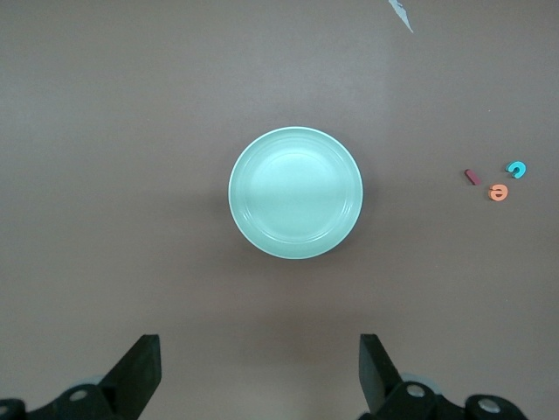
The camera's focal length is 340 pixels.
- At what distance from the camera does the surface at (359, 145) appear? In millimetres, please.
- 503 millimetres
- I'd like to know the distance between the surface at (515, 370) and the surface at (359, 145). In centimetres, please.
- 46.9 centimetres
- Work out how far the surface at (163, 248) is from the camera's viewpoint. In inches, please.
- 21.6 inches
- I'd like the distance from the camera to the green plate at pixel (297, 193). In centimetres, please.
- 51.7 centimetres
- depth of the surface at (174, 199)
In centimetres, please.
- 53.1 centimetres
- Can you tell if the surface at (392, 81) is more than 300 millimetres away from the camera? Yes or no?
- Yes
